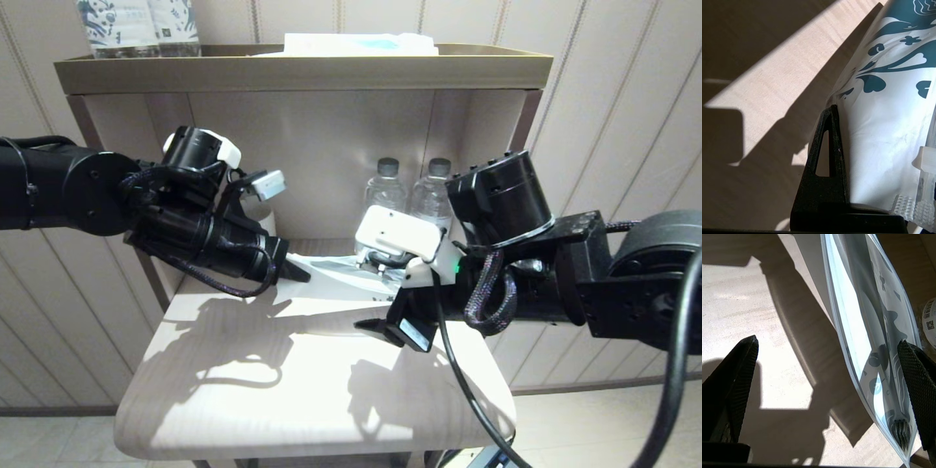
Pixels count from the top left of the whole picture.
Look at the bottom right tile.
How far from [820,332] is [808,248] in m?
0.10

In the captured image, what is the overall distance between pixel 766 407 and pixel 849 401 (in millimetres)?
88

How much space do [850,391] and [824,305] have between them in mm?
99

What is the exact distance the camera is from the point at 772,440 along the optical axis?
19.6 centimetres

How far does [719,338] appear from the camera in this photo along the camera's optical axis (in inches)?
7.49

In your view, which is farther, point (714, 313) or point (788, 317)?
point (788, 317)

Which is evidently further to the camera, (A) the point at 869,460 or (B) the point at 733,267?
(A) the point at 869,460

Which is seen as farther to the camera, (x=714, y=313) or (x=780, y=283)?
(x=780, y=283)

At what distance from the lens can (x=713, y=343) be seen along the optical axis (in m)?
0.19

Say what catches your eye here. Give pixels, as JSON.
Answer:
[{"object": "bag", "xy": [863, 330]}, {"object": "toothbrush", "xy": [900, 430]}]

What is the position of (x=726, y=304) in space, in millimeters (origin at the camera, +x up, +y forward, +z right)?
(43, 196, -87)

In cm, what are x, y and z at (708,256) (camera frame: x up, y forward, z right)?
(8.9, 19.6, -10.3)

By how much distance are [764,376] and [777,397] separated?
2.3 cm

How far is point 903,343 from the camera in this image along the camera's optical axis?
0.12 meters

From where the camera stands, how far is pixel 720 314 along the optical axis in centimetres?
19.3

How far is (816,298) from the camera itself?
0.23 meters

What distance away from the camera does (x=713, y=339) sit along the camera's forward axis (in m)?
0.19

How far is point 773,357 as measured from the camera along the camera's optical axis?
8.14 inches
